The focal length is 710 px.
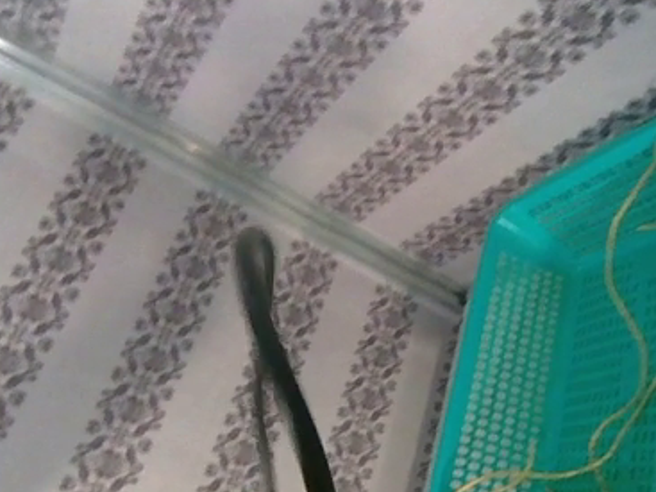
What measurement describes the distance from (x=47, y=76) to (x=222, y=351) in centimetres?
36.5

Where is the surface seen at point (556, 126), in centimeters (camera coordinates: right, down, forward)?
(22.5, -11.8, 67.7)

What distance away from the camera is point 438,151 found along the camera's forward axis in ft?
2.50

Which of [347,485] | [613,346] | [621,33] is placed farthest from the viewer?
[347,485]

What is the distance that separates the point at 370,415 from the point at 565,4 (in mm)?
551

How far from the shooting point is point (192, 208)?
34.50 inches

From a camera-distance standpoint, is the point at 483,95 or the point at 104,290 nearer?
the point at 483,95

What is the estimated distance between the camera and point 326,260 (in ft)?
3.08

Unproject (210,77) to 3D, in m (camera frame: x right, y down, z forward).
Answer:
(-0.124, -0.179, 0.778)

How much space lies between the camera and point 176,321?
82.4 cm

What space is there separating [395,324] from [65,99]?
0.49 m

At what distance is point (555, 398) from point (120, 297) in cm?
48.0

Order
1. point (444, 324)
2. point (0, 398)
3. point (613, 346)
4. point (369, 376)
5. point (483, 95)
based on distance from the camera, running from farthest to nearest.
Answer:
point (444, 324) > point (369, 376) > point (0, 398) > point (483, 95) > point (613, 346)

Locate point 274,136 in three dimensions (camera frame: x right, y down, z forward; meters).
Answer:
(-0.060, -0.125, 0.830)

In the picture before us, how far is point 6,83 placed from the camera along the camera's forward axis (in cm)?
82.3

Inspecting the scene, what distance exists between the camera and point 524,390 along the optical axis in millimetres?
667

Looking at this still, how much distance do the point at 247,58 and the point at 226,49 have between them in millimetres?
23

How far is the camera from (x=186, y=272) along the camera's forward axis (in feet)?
2.78

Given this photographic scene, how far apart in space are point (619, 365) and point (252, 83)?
1.531ft

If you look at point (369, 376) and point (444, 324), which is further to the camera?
point (444, 324)

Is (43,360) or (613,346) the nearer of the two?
(613,346)

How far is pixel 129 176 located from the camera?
2.799 ft

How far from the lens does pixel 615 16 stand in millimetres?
555
